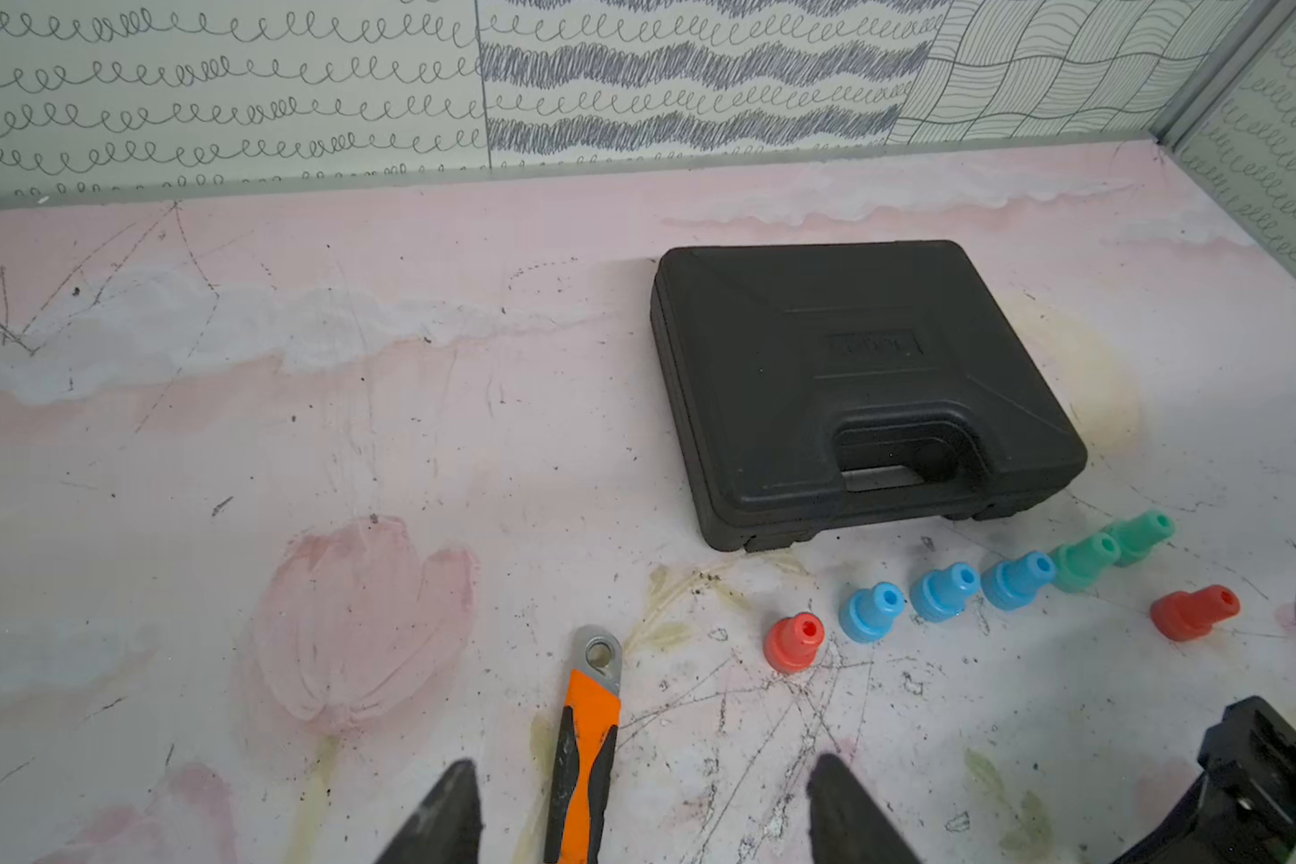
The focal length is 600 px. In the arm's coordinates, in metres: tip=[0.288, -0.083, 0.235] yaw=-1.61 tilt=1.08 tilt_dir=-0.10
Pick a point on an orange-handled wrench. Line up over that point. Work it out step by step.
Orange-handled wrench: pixel (582, 813)
Where the gripper would land: (591, 860)
Gap right in the image ≈ -0.005 m
Gap up in the image ≈ 0.017 m
Image right, in the arm's axes = (cos(yaw), sin(yaw)) = (cos(-1.61), sin(-1.61)) = (-0.039, -0.999)
Image up, in the arm's axes = (-sin(yaw), cos(yaw)) = (0.999, -0.039)
Move = gap right × image right + gap up × image up = -0.005 × (-0.039, -0.999) + 0.017 × (0.999, -0.039) = (0.017, 0.004) m
Target = tip + move = (0.288, -0.083) + (0.017, 0.004) = (0.305, -0.079) m
Distance to move = √(0.017² + 0.004²) = 0.017 m
Lined up before the move (within 0.02 m)? 0.017 < 0.02, so yes
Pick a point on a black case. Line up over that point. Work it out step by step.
Black case: pixel (846, 377)
Where the gripper would land: (591, 860)
Gap right in the image ≈ 0.137 m
Gap up in the image ≈ 0.224 m
Image right, in the arm's axes = (cos(yaw), sin(yaw)) = (cos(-1.61), sin(-1.61)) = (-0.039, -0.999)
Image up, in the arm's axes = (-sin(yaw), cos(yaw)) = (0.999, -0.039)
Move = gap right × image right + gap up × image up = 0.137 × (-0.039, -0.999) + 0.224 × (0.999, -0.039) = (0.218, -0.146) m
Target = tip + move = (0.288, -0.083) + (0.218, -0.146) = (0.506, -0.229) m
Distance to move = √(0.218² + (-0.146)²) = 0.262 m
Lined up before the move (within 0.02 m)? 0.262 ≥ 0.02, so no
